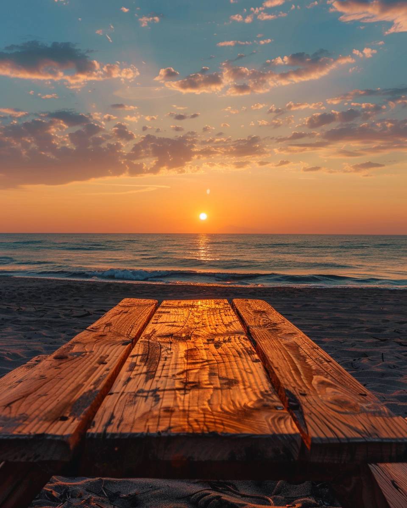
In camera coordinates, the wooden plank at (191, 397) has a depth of 0.639 metres.
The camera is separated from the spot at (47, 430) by 0.559 metres.
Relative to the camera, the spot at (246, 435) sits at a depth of 0.555 metres.
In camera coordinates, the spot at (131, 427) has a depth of 0.562 metres.
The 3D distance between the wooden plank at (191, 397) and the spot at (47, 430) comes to 0.195 metres.
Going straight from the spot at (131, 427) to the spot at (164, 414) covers 0.049 metres.
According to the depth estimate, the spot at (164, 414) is 0.592 metres from the camera.
